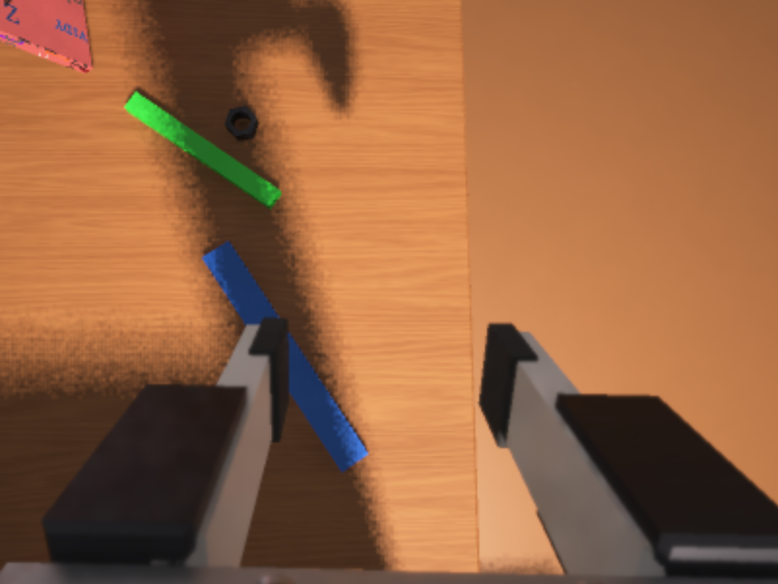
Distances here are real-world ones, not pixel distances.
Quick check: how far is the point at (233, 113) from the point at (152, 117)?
0.045 metres.
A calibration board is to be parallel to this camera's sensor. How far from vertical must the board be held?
82°.
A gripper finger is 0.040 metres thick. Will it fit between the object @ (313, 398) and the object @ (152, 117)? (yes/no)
No.
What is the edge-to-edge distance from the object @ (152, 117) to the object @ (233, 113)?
0.011 metres.
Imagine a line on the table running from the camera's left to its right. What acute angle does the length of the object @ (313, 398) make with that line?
56°.
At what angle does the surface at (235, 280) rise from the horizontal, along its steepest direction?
1°.
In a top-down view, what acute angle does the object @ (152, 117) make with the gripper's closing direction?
33°.
